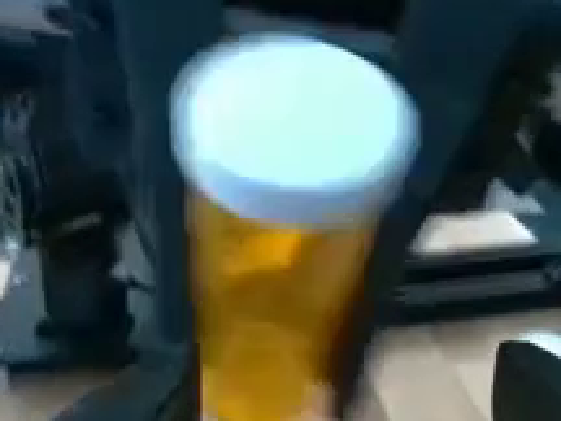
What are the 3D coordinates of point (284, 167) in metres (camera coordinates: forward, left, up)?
(0.094, 0.000, 0.005)

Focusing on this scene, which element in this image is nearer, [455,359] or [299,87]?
[299,87]

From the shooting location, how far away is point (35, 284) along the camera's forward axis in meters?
0.630

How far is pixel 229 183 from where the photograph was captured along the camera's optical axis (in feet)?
0.313

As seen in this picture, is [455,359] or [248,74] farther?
[455,359]

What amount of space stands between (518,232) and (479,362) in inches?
7.31

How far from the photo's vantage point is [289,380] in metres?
0.118

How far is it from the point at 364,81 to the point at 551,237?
1.947 ft

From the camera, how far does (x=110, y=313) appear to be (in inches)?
22.44

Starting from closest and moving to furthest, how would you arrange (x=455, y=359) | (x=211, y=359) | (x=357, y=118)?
(x=357, y=118) < (x=211, y=359) < (x=455, y=359)

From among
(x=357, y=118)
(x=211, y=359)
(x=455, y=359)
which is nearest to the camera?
(x=357, y=118)

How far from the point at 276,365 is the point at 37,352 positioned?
463 mm

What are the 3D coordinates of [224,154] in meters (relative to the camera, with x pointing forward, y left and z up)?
(0.095, 0.006, 0.006)

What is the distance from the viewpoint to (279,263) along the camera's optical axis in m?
0.103

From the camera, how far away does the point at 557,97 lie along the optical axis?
0.182m

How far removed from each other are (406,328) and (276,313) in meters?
0.499

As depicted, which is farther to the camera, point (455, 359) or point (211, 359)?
point (455, 359)

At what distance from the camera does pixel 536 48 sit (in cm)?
15.6

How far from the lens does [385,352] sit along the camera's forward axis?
0.567 meters

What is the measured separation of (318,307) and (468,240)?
606 millimetres

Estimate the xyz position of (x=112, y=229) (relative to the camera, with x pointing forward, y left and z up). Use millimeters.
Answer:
(563, 112, -13)

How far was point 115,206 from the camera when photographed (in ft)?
1.814

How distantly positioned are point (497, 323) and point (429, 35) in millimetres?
471
